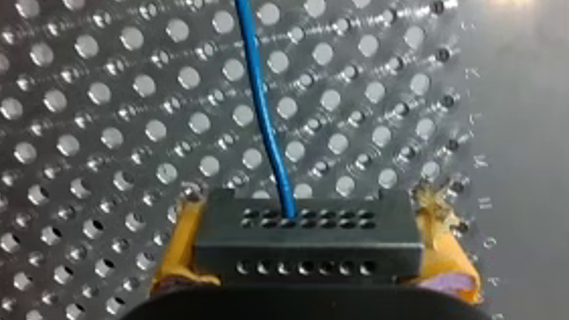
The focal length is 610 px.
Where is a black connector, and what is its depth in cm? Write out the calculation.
Location: (304, 254)
Edges: (195, 236), (420, 236)
Apparent size = 420 - 195 = 225 px
True size ≈ 4.1 cm
Distance from the camera = focal length × true size / apparent size = 610 × 4.1 / 225 = 11.1 cm
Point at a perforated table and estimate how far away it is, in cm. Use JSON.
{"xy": [31, 90], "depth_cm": 27.4}
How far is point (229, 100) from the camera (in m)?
0.283
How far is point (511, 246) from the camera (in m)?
0.319
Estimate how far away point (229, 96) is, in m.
0.282
